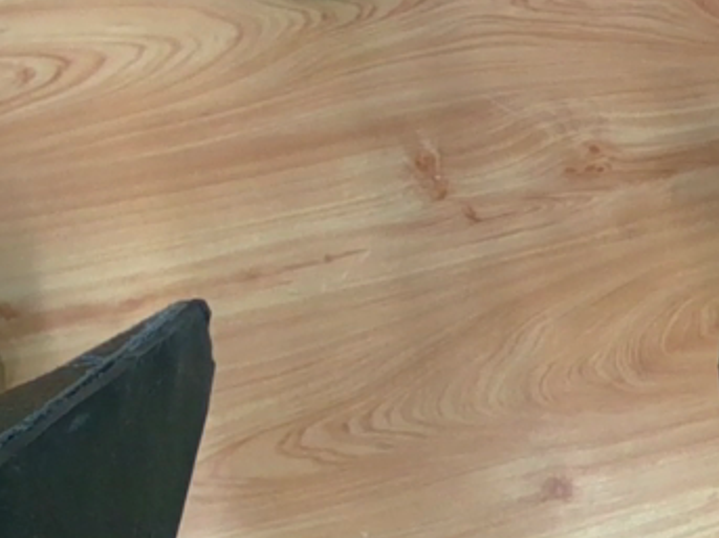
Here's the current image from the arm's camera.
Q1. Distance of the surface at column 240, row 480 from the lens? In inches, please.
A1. 16.8 inches

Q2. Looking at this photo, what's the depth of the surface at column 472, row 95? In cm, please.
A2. 47.3 centimetres

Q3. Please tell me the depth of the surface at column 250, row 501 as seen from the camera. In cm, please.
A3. 42.6 centimetres

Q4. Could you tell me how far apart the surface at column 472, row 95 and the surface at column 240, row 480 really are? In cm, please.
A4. 22.4 centimetres

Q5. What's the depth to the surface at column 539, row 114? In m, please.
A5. 0.475 metres

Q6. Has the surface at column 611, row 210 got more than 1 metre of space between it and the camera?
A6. no

